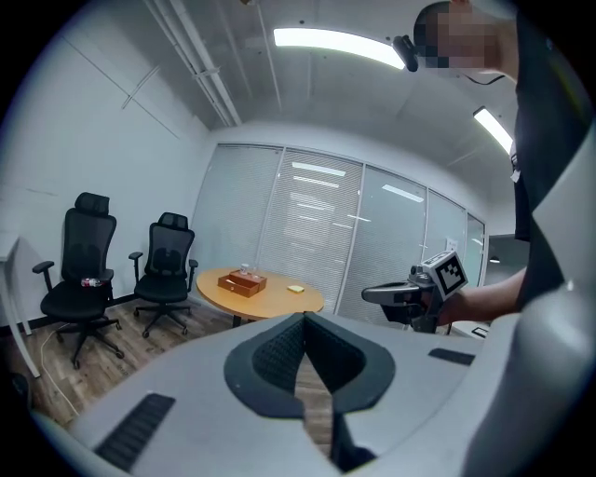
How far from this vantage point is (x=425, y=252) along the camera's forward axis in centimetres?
157.7

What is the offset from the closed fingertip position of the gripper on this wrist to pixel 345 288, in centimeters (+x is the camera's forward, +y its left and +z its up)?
(149.9, -53.3, -52.6)

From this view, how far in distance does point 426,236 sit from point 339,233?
1.301m

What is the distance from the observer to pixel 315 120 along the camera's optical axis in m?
1.707

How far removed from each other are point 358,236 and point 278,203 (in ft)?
3.443

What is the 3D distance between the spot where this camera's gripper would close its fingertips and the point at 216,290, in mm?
853

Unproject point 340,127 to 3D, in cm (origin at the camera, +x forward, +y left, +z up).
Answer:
(169.1, -58.7, 167.3)

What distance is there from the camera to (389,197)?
1636 millimetres

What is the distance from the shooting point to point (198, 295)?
1.651 m

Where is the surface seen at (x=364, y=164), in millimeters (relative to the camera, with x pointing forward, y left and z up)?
(1652, -861, 1025)

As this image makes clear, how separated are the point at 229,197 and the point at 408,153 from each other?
273.6 cm

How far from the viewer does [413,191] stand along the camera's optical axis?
1625mm

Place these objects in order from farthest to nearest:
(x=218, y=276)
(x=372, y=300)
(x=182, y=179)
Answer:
1. (x=182, y=179)
2. (x=218, y=276)
3. (x=372, y=300)

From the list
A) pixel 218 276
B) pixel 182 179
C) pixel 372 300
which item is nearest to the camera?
pixel 372 300

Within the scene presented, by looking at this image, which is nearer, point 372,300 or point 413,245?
point 372,300

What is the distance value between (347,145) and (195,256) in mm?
2644

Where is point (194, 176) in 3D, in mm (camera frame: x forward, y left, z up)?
(1715, 1605, 971)

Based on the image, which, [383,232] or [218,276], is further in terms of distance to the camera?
[383,232]

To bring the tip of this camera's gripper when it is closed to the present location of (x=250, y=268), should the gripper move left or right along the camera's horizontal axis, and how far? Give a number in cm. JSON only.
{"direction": "left", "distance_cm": 59.9}

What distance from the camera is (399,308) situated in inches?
8.52

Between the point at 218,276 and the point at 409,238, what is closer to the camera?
the point at 218,276

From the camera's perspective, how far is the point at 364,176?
165.7 centimetres

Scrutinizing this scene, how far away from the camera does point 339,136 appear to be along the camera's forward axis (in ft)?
5.538

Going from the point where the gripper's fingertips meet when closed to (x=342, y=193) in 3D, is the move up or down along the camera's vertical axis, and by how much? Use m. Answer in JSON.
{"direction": "up", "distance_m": 0.647}

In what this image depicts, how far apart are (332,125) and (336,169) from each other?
2.519 ft

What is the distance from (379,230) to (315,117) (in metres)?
1.891

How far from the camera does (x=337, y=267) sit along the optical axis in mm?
1635
